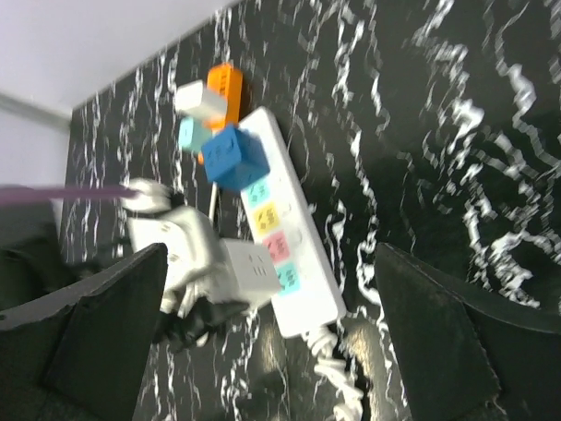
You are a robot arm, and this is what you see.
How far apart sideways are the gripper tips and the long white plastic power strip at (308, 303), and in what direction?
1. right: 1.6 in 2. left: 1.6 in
1
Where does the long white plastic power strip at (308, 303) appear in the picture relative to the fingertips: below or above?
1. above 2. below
2
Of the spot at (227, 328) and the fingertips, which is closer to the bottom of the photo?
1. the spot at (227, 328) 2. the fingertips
1
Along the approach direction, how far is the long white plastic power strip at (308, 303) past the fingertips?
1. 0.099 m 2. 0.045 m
1
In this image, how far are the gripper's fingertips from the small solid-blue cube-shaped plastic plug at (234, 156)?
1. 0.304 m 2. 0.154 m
1
